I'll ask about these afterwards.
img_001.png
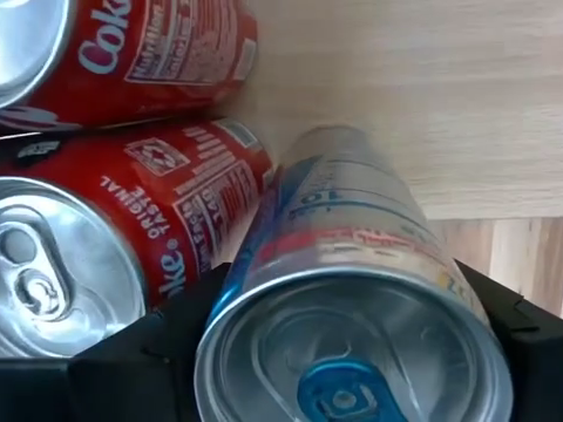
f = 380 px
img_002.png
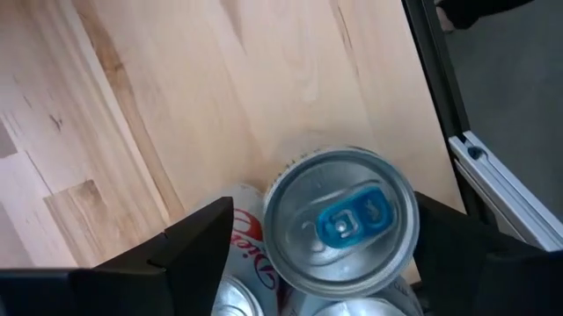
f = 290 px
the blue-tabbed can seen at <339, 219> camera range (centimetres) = 9
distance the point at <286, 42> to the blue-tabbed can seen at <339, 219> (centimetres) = 16
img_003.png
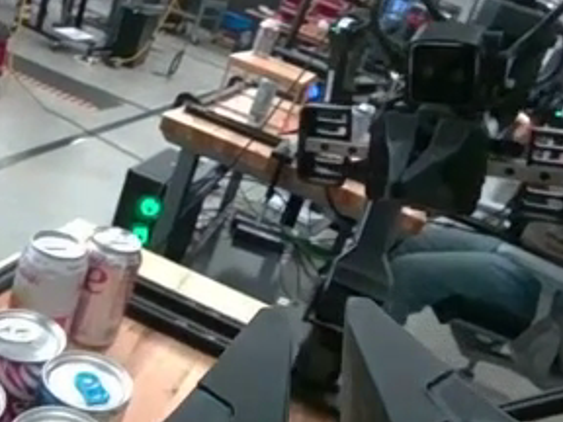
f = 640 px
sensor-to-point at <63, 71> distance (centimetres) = 531
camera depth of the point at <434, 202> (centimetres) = 40
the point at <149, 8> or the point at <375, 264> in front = point at <375, 264>
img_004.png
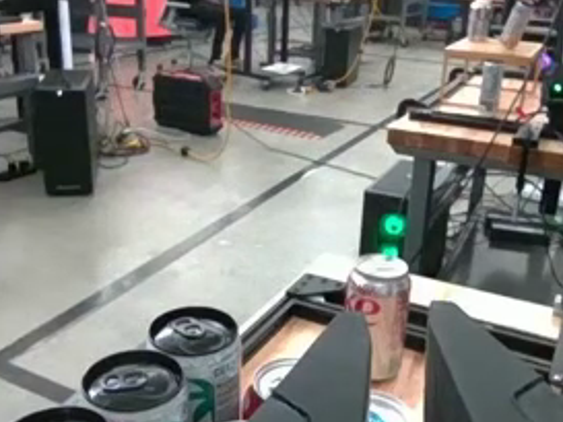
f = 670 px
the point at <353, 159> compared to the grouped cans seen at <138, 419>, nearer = grouped cans seen at <138, 419>
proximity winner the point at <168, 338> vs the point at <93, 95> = point at <168, 338>
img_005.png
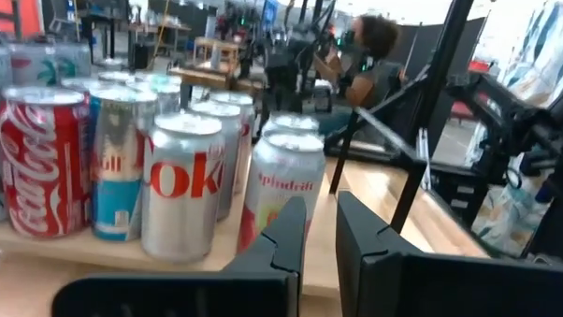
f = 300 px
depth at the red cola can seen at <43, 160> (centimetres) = 24
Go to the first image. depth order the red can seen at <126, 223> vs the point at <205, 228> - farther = point at <205, 228>
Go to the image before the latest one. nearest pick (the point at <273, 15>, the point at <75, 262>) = point at <75, 262>
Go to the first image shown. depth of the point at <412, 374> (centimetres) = 7
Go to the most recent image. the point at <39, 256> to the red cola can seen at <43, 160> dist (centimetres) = 13
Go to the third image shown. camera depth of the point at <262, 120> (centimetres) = 204
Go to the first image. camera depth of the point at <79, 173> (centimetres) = 9
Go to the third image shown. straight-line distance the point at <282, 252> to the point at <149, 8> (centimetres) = 345
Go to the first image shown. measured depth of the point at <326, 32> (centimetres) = 17
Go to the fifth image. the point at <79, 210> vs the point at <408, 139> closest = point at <79, 210>
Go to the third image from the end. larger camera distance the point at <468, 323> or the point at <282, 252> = point at <282, 252>
